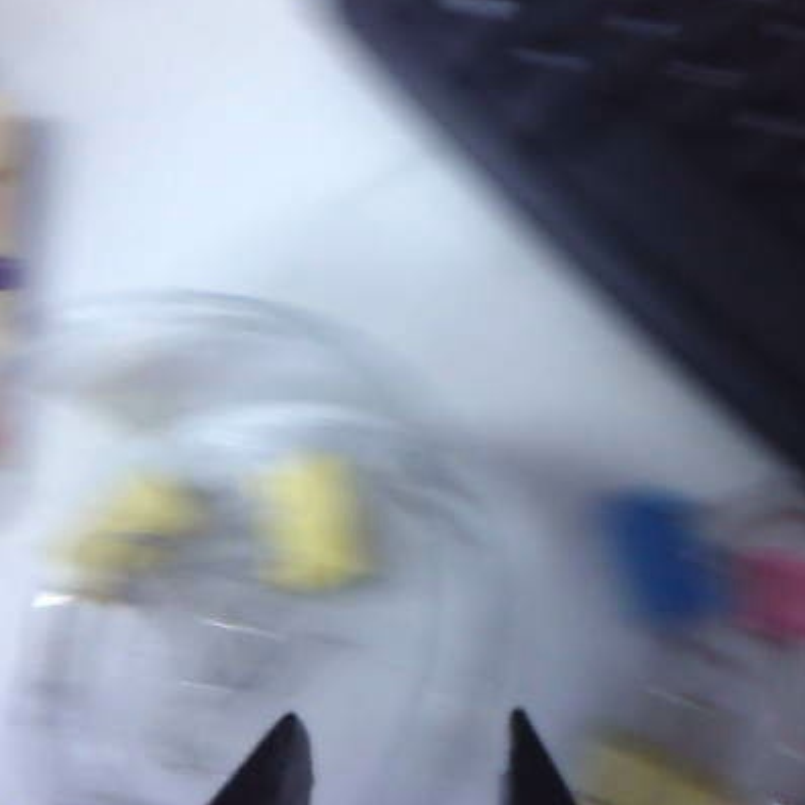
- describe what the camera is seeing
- A blurry view of a white surface with a clear round-edged container, some yellow, blue and pink blocky items, a large dark object at the top right and two dark gripper tips at the bottom.
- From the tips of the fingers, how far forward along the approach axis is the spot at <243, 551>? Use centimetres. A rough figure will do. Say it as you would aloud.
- eight centimetres
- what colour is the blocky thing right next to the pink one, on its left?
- blue
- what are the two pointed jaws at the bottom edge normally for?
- gripping and picking up objects
